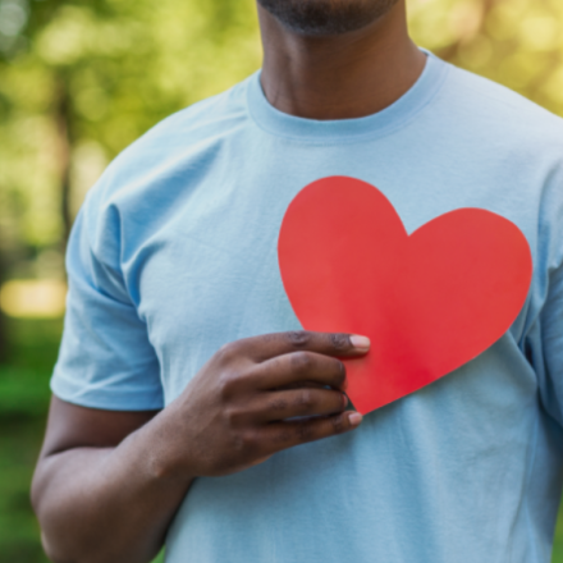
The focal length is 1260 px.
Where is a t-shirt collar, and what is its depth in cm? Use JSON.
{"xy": [347, 127], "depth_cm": 101.9}
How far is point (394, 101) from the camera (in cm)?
103.6
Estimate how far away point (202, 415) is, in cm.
96.8
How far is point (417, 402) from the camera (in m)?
0.97
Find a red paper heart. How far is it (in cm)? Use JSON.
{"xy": [401, 284], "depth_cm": 99.1}
